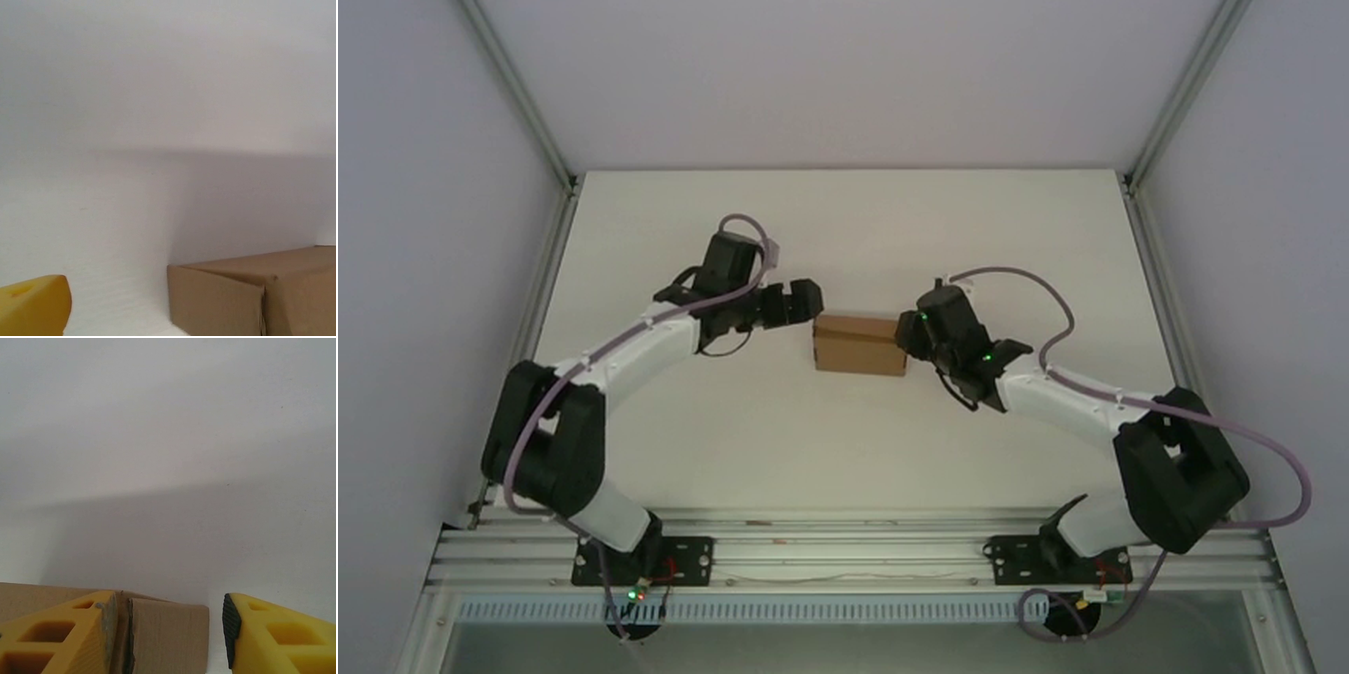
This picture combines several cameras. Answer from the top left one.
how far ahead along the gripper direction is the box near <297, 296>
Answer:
Approximately 0.031 meters.
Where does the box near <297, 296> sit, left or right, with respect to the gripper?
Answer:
Right.
